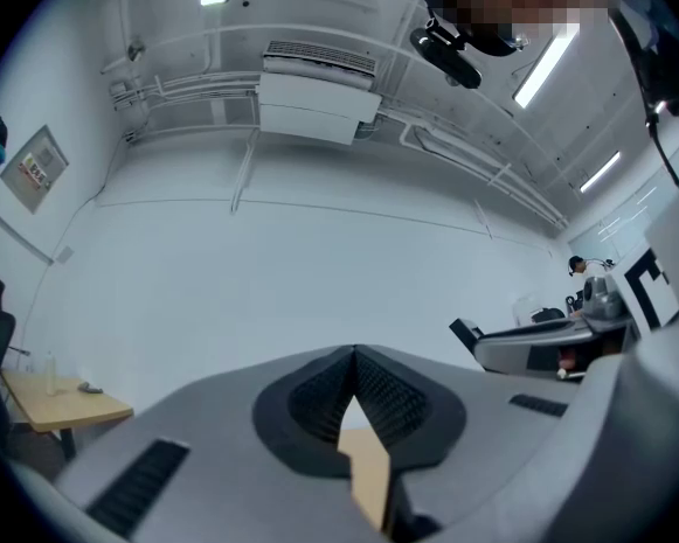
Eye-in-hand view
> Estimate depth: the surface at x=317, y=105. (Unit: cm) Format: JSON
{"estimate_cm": 97.2}
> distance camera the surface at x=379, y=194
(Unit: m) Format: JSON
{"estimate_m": 1.299}
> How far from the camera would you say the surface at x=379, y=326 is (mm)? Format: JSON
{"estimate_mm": 850}
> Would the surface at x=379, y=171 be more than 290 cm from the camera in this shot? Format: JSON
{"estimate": false}
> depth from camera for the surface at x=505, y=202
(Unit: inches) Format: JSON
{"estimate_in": 80.7}
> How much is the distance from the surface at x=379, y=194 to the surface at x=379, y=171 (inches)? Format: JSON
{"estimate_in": 14.1}
